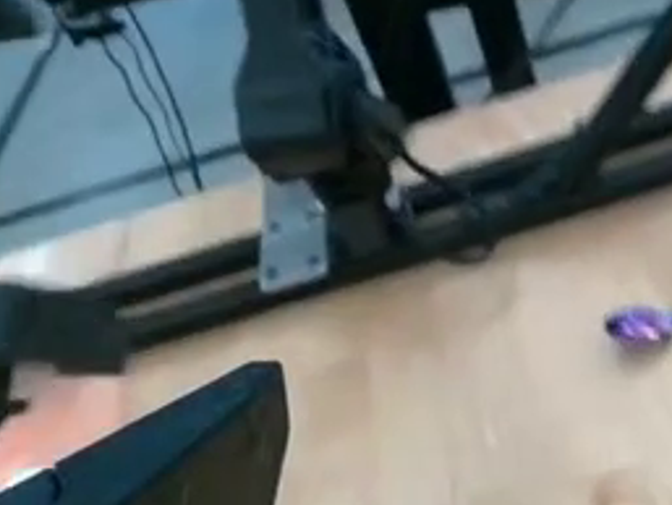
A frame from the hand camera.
Question: Which is farther from the spot the photo was taken from, the surface at (9, 218) or the surface at (513, 226)?
Answer: The surface at (9, 218)

Question: How far is the surface at (43, 215) from me, looking through this camera? A rough figure will do.
Answer: ~105 inches

Question: Which has the lower depth value, the surface at (458, 354) or the surface at (309, 244)?
Answer: The surface at (458, 354)

Question: how far is the surface at (309, 244) from the surface at (260, 459) in real life
A rough figure will do.
Answer: ~21 inches

Question: Range to the surface at (349, 453)? A rough figure will do.
Answer: ~20 inches

Question: Tell me the distance from the camera to the surface at (260, 459). A rough figure will do.
Answer: ~4 inches

Question: What is the direct line distance between the surface at (9, 218) and the surface at (349, 453)? A rough figure will do.
Answer: ~96 inches

